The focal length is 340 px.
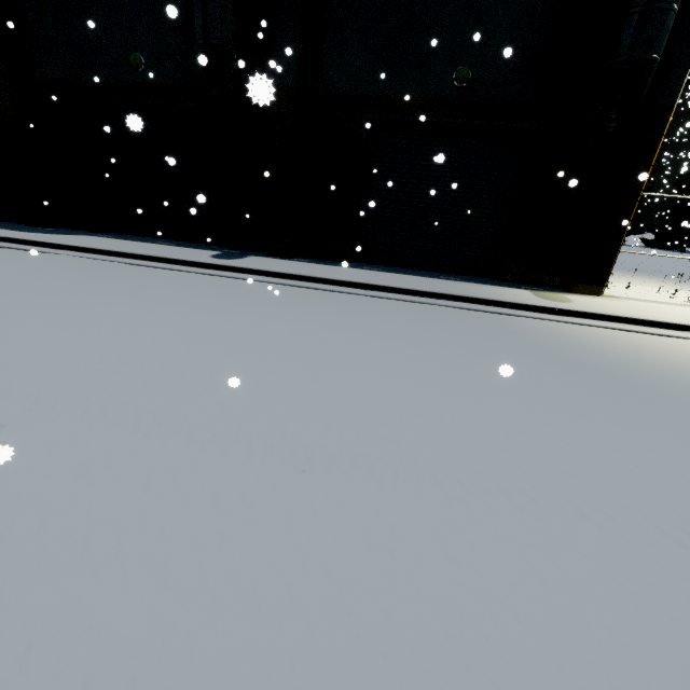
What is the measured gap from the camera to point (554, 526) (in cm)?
296

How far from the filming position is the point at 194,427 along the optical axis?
3738 millimetres

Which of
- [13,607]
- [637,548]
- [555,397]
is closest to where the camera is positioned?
[13,607]

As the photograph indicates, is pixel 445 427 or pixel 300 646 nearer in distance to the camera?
pixel 300 646

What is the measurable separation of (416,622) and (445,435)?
209 cm

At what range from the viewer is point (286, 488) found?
3072 millimetres

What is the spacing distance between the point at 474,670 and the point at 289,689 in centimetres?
106

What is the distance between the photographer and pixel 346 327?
7.01m

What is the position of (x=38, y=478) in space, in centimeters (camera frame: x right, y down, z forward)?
(-263, 114, 296)

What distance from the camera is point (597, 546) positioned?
282 cm

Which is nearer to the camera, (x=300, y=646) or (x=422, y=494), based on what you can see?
(x=300, y=646)

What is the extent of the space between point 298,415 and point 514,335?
17.9 feet

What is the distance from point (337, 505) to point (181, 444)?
1.70 meters

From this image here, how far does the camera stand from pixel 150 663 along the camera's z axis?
1897 mm

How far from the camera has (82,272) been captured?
909cm

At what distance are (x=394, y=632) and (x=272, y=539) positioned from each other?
1030 mm

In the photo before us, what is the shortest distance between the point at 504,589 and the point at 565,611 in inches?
15.4

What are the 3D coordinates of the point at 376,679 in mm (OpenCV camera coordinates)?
(177, 1863, 1920)

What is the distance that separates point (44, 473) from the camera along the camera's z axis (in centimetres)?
301

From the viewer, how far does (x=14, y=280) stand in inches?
313

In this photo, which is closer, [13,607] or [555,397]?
[13,607]

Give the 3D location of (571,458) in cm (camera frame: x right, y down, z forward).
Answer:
(251, 126, 382)

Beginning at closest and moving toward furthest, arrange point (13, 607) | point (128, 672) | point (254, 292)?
point (128, 672) < point (13, 607) < point (254, 292)
